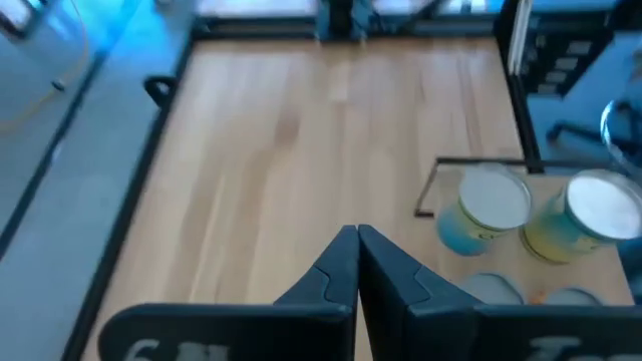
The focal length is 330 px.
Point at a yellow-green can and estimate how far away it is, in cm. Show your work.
Location: (589, 219)
Opposite edges: (570, 180), (594, 251)
Span in the image = √((594 − 570)² + (251 − 180)²) = 75 px
Actual span ≈ 7.0 cm
Depth = focal length × actual span / span in the image = 330 × 7.0 / 75 = 30.8 cm
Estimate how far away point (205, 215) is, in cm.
59.2
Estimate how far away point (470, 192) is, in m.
0.31
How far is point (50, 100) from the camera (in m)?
2.03
